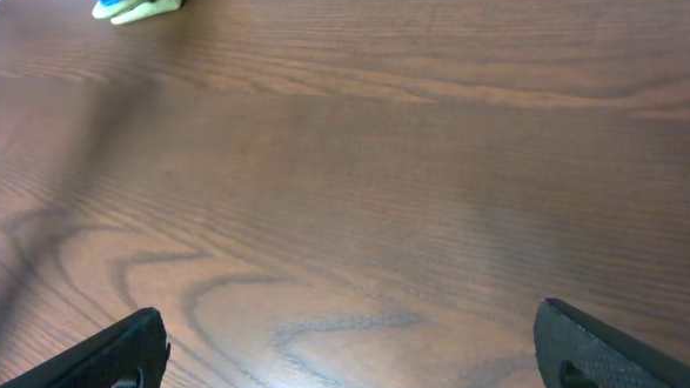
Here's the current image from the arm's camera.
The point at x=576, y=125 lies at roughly 28.6 cm from the camera.
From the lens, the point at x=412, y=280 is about 27.7 cm away.
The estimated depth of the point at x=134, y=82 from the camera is 49.5 cm.
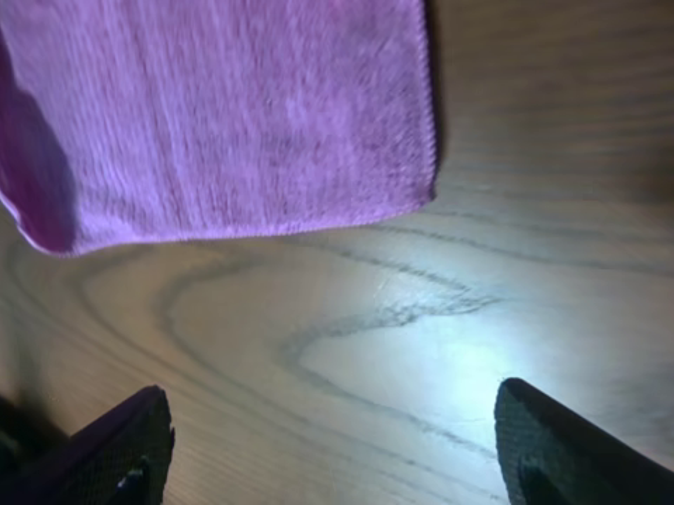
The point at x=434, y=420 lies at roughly 18.2 cm from the camera.
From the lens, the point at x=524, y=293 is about 15.1 cm away.
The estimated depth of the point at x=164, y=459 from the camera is 9.2 cm.
